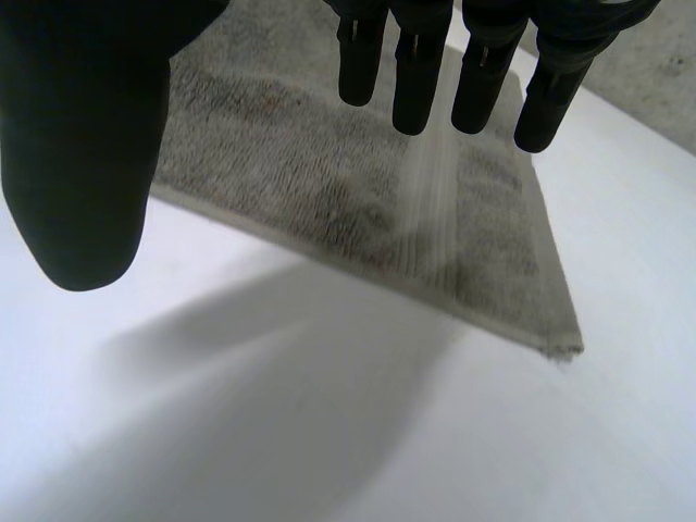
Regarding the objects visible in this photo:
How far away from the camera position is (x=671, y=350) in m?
0.23

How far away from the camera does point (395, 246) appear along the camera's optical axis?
207 mm

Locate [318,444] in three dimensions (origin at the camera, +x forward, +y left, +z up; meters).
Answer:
(0.135, 0.008, -0.059)

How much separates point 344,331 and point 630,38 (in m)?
0.62

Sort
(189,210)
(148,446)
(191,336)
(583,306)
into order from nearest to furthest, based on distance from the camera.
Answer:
1. (148,446)
2. (191,336)
3. (189,210)
4. (583,306)

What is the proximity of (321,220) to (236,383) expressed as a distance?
3.48 inches

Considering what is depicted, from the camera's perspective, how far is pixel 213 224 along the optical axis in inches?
6.92

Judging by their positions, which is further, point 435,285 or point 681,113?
point 681,113

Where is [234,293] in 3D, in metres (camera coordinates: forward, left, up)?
(0.159, 0.041, -0.013)

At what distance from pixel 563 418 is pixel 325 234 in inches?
5.01

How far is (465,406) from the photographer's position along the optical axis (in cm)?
16.3

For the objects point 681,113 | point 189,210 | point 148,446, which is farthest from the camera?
point 681,113

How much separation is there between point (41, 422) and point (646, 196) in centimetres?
44.7

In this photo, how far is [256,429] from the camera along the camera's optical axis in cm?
13.1

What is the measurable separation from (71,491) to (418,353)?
119mm

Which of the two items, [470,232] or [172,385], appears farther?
[470,232]

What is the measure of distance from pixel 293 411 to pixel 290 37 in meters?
0.26

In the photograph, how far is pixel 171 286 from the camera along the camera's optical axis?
0.15 m

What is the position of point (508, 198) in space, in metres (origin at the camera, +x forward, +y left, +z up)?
(0.276, -0.106, 0.038)

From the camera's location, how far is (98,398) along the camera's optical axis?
0.12 metres

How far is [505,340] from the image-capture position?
0.633 feet

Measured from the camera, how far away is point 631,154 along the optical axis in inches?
17.50

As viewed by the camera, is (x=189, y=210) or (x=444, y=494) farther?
(x=189, y=210)
